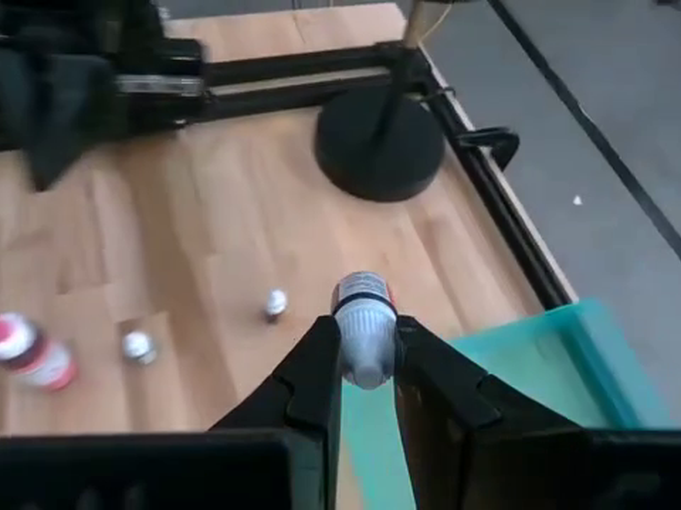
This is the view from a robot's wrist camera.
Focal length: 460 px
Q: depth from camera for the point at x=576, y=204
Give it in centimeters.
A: approx. 171.6 cm
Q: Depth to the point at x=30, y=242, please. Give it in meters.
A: approx. 0.424 m
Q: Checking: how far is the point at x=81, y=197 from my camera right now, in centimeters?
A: approx. 45.6 cm
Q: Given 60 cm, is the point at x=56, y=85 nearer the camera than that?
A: yep
